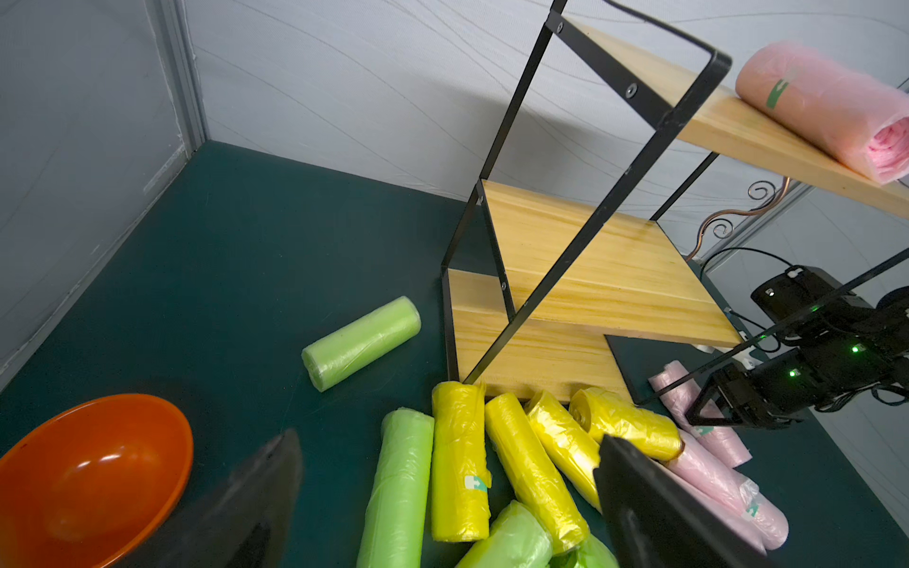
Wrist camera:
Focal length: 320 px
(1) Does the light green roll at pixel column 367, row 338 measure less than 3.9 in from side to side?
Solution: yes
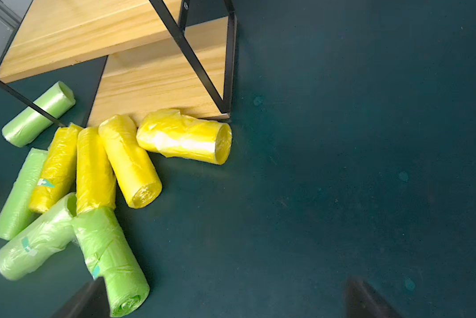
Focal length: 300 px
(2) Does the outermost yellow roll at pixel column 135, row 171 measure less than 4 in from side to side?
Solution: yes
